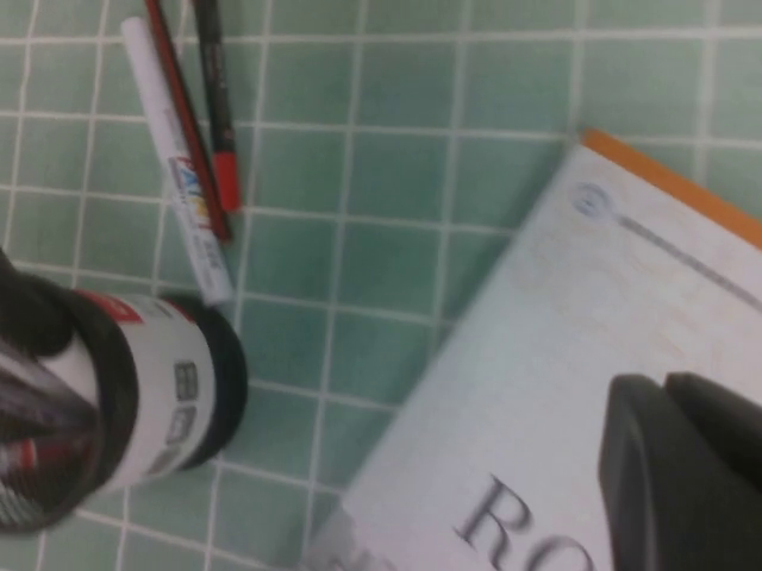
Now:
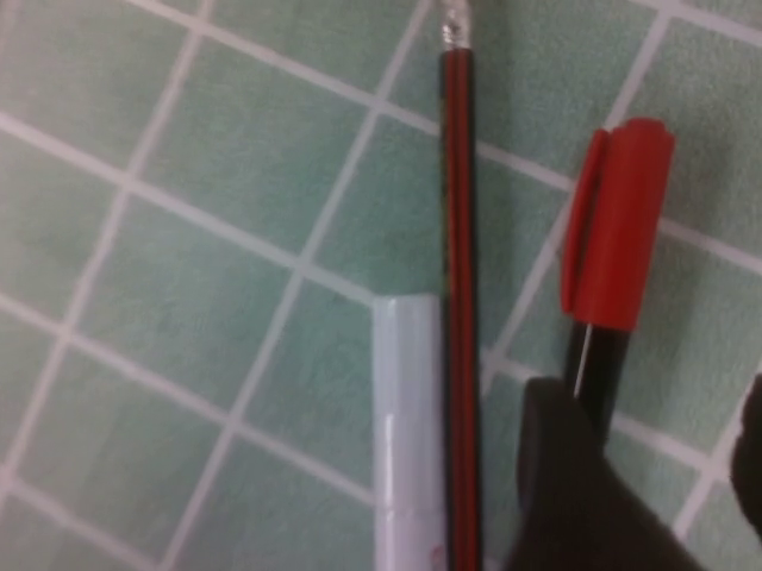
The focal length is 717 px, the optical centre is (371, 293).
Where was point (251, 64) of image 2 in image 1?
out of view
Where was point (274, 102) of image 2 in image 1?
out of view
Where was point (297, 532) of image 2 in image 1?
[126, 175]
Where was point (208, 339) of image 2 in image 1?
[71, 110]
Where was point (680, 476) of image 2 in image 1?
[265, 74]
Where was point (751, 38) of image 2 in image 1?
out of view
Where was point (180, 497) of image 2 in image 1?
[76, 185]
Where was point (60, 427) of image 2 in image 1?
[20, 179]
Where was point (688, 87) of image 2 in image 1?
out of view
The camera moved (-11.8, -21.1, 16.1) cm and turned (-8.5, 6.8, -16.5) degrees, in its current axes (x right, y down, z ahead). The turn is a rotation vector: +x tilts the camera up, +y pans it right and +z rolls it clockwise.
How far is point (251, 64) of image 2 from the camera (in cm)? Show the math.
Match in image 1: out of view, so can't triangulate
Estimated depth ≈ 18.2 cm
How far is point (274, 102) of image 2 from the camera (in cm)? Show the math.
Match in image 1: out of view, so can't triangulate
Estimated depth ≈ 18.1 cm
